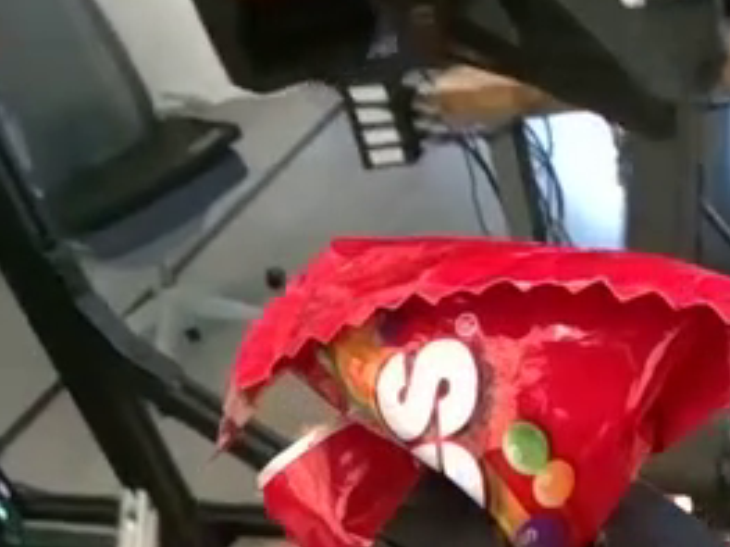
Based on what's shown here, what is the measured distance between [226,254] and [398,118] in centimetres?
171.8

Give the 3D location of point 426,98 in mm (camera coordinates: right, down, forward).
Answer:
(124, -339, 1778)

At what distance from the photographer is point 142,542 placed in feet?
2.133

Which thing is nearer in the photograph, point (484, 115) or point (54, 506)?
point (54, 506)

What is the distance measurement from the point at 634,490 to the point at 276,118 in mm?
4608

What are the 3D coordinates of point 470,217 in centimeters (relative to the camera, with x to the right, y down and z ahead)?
(36.4, -18.7, 306.1)

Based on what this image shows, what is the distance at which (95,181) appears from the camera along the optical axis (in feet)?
8.547

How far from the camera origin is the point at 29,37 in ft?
8.651

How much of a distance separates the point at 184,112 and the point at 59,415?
3.317 feet

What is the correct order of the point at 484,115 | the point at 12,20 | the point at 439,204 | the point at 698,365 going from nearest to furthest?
the point at 698,365 < the point at 484,115 < the point at 12,20 < the point at 439,204

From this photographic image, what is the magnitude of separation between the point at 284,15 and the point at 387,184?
10.871ft

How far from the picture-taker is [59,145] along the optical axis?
2.614m

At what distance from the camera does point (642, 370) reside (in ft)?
0.226

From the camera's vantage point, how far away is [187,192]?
8.399 ft

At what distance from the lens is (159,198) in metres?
2.507

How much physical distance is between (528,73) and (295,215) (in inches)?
132.55

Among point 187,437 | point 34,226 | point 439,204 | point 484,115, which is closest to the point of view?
point 34,226

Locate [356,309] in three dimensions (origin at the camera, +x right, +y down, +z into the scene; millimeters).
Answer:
(-1, 3, 79)

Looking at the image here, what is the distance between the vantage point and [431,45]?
20.1cm

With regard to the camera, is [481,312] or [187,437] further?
[187,437]

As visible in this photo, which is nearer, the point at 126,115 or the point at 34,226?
the point at 34,226

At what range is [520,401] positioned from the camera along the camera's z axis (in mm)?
71
